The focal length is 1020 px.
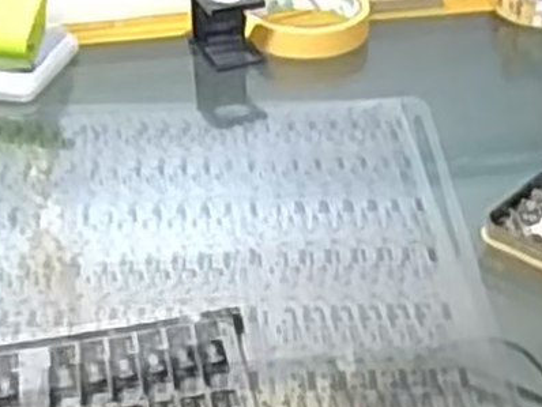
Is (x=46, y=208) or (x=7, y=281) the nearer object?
(x=7, y=281)

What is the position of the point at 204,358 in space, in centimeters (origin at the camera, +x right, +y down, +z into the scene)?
(-2.9, 6.8, 44.7)

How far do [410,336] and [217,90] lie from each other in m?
0.332

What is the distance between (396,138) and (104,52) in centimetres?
23.7

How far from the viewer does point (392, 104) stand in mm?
639

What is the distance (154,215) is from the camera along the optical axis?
540 mm

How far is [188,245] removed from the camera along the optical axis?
518 millimetres

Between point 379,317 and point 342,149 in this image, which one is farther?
point 342,149

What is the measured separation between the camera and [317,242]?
1.704 feet

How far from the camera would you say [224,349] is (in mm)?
451

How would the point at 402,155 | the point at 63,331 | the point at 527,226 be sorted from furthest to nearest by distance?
the point at 402,155
the point at 527,226
the point at 63,331

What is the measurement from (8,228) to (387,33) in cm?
37.8

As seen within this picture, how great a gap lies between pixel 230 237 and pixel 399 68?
1.080 ft

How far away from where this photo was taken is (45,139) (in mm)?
610

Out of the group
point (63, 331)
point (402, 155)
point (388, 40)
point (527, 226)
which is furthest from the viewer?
point (388, 40)

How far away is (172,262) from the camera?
0.505 m

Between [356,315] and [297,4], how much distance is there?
358 millimetres

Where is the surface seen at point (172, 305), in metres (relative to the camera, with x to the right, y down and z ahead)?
(-0.046, 0.047, 0.476)

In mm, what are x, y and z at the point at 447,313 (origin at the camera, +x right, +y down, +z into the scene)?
(81, 51, 471)

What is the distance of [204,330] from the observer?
0.461m

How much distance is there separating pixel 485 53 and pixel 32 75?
0.356 m

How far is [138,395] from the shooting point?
42.8 cm

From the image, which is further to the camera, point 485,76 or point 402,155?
point 485,76
